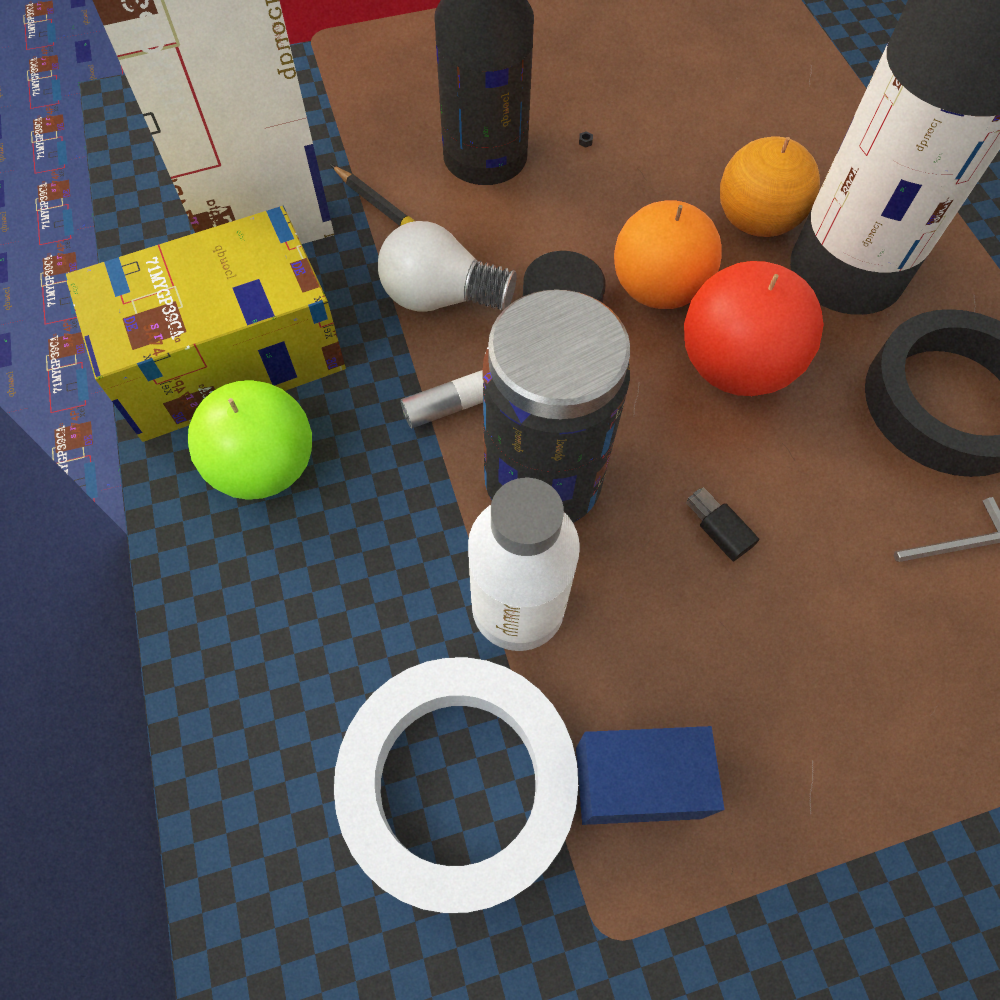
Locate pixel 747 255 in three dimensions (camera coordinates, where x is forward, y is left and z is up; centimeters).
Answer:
(55.6, -16.6, 16.4)

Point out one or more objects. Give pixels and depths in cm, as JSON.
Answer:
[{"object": "battery", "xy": [443, 400], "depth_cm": 48.3}]

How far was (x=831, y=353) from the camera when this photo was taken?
1.709 feet

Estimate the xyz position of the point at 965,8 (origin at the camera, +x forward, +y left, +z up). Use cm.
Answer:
(36.7, -20.7, 21.9)

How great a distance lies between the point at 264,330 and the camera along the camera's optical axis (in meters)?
0.45

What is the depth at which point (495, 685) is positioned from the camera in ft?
1.32

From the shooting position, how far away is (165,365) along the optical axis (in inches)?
17.42

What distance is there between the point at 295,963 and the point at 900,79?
50.9 centimetres

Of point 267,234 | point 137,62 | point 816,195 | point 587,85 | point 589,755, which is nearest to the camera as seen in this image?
point 589,755

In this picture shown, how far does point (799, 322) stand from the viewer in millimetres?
449

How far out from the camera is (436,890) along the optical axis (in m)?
0.36

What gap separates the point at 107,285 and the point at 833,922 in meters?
0.49

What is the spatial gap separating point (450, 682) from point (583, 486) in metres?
0.12

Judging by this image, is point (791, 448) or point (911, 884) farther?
point (791, 448)

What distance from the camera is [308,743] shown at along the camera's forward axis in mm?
414

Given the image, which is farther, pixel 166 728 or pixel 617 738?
pixel 166 728

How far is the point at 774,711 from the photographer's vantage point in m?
0.42

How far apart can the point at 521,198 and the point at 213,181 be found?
205 mm
